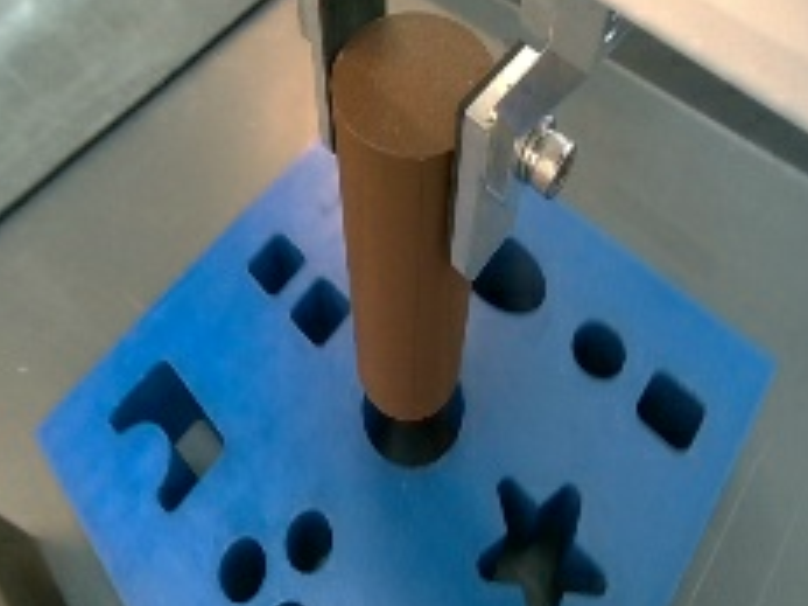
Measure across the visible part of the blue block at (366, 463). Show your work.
Real size: about 24.4 cm
Edges: (116, 347), (665, 602)
Apparent size = sqrt((665 - 116)^2 + (602 - 347)^2) = 605 px
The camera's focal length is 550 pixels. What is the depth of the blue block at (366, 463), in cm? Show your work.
Distance = focal length * real size / apparent size = 550 * 24.4 / 605 = 22.2 cm
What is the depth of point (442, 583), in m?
0.201
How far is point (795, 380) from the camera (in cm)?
27.7
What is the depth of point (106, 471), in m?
0.231
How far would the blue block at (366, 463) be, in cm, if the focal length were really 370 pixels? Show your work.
Distance = focal length * real size / apparent size = 370 * 24.4 / 605 = 14.9 cm
